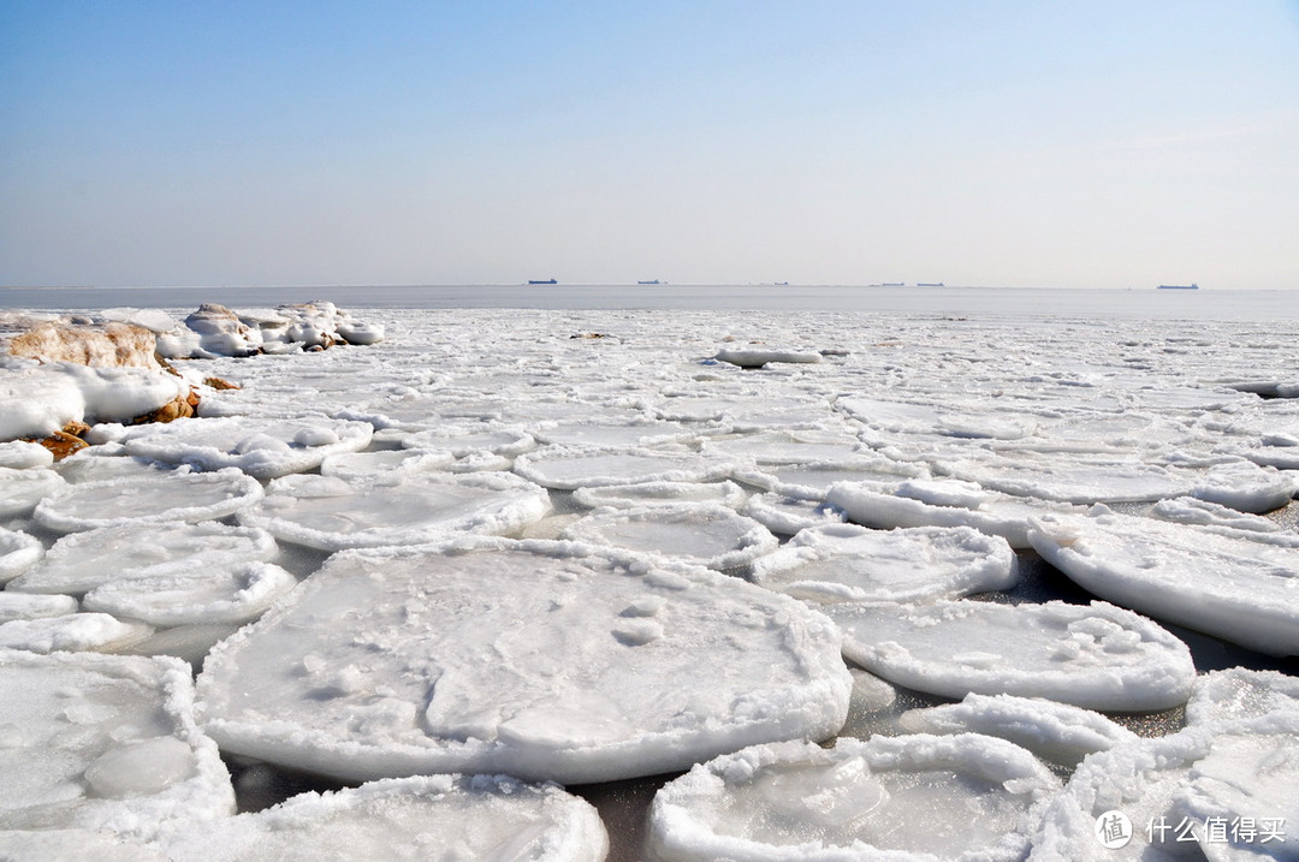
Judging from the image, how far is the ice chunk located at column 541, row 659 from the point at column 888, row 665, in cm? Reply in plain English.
The distance from the ice chunk located at column 541, row 659 to the point at column 888, row 665 is 128.8 cm.
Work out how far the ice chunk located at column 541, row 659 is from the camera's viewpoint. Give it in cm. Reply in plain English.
Seen from the camera, the ice chunk located at column 541, row 659 lies at a depth of 347.3 cm.
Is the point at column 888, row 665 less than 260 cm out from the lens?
No
